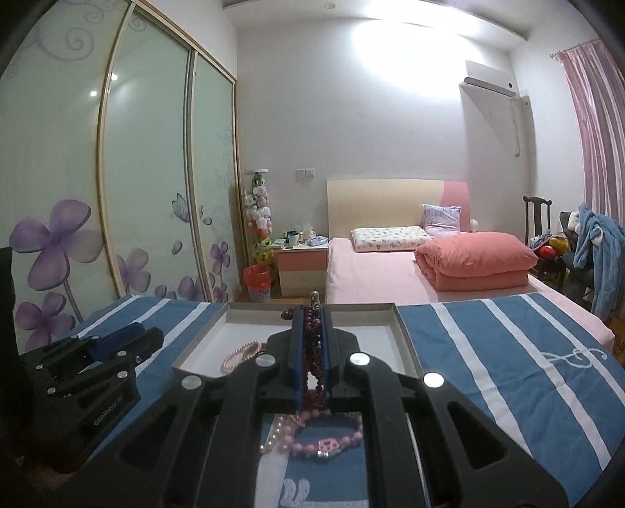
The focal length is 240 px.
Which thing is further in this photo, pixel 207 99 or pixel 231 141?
pixel 231 141

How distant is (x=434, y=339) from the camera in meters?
0.349

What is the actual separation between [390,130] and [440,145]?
56.0cm

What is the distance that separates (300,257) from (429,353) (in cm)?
182.7

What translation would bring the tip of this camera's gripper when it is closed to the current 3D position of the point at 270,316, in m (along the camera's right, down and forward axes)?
(-0.078, 0.081, 0.316)

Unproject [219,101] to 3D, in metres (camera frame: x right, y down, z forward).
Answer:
(-0.852, -1.422, 1.774)

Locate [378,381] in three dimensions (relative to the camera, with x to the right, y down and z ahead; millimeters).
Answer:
(20, 37, 62)

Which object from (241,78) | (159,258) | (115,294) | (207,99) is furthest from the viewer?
(241,78)

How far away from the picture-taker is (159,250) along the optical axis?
120.4 centimetres

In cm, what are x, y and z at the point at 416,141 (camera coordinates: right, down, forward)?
(106.1, -114.7, 206.3)

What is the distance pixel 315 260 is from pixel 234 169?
122.2cm

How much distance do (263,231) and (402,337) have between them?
6.650 ft

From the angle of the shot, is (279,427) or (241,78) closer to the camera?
(279,427)

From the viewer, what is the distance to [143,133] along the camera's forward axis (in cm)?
96.7

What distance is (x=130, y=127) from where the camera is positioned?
0.850 metres

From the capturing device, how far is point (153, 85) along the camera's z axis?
93.2 centimetres

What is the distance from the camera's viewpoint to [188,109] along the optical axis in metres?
1.324

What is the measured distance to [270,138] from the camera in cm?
219.6

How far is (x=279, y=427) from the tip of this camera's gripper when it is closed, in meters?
0.178

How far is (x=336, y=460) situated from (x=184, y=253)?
1579mm

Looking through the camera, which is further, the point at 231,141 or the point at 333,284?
the point at 231,141

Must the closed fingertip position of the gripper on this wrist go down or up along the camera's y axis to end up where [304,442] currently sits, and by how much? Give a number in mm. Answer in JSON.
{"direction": "down", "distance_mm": 161}

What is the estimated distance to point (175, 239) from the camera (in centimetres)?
137.0

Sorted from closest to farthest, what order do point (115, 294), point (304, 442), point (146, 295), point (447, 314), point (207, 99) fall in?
point (304, 442) → point (447, 314) → point (115, 294) → point (146, 295) → point (207, 99)

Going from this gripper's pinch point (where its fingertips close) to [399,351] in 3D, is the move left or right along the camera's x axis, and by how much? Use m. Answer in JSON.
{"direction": "right", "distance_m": 0.135}

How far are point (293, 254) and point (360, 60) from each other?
2159mm

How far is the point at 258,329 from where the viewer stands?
0.422 metres
